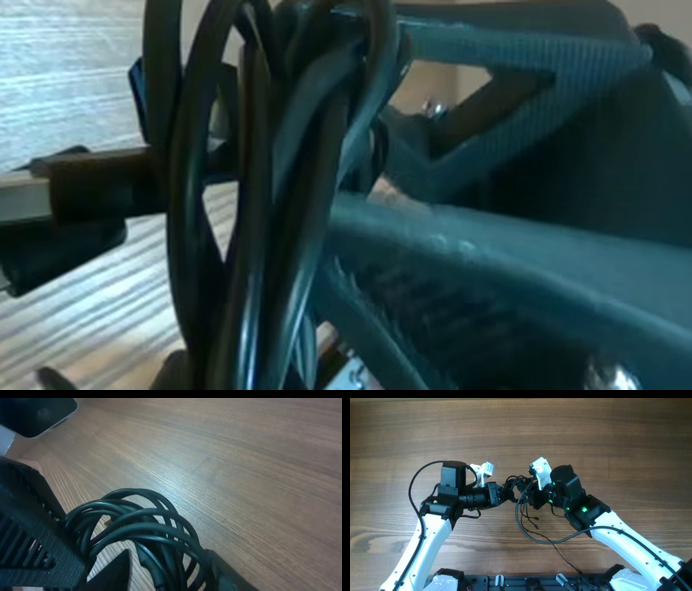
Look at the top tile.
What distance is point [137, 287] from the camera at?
Point [137, 287] sits about 35.3 centimetres away.
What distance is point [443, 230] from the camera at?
Point [443, 230] sits about 10.0 centimetres away.
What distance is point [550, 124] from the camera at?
Point [550, 124] sits about 15.5 centimetres away.
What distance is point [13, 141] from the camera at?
Point [13, 141] sits about 26.8 centimetres away.
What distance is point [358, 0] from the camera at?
Point [358, 0] sits about 11.1 centimetres away.
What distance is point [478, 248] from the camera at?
Point [478, 248] sits about 10.1 centimetres away.
